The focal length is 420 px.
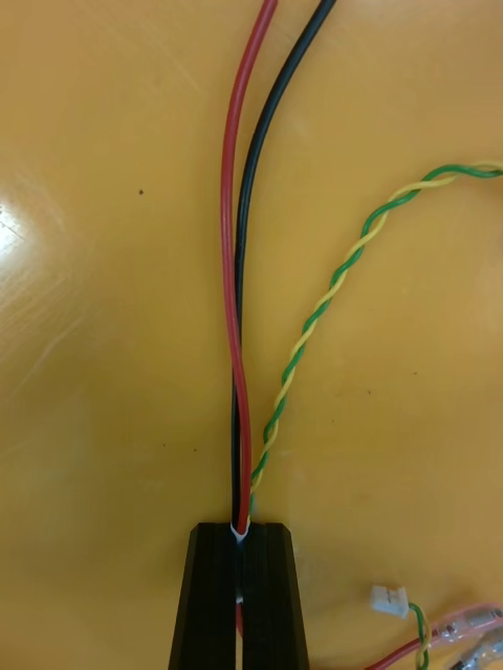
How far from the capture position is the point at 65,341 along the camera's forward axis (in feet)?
0.265

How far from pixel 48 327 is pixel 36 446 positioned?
1.15 inches

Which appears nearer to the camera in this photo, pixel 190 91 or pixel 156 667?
pixel 190 91

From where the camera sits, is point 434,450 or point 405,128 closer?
point 405,128

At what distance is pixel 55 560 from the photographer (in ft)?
0.339

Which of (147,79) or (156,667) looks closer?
(147,79)

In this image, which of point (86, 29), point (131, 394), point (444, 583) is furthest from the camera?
point (444, 583)

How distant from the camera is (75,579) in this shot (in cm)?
10.6

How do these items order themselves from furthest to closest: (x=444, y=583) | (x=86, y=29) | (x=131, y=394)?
(x=444, y=583) → (x=131, y=394) → (x=86, y=29)

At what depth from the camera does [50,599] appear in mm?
109

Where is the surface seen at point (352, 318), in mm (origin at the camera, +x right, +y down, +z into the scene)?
(21, -3, 79)

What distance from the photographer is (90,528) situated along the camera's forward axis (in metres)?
0.099

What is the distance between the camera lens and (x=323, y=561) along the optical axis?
103mm

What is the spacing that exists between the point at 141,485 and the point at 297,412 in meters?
0.039

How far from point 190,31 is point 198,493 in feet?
0.291

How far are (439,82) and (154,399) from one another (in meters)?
0.075

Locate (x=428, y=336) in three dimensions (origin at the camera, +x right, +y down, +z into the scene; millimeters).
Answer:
(36, 0, 80)

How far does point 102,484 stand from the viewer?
94mm

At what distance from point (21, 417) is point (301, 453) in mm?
61

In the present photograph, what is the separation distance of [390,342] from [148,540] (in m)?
0.074

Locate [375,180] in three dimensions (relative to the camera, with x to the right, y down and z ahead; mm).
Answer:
(23, -26, 70)

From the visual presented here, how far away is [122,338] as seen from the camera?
0.264 feet

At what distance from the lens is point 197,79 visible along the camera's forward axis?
64 mm
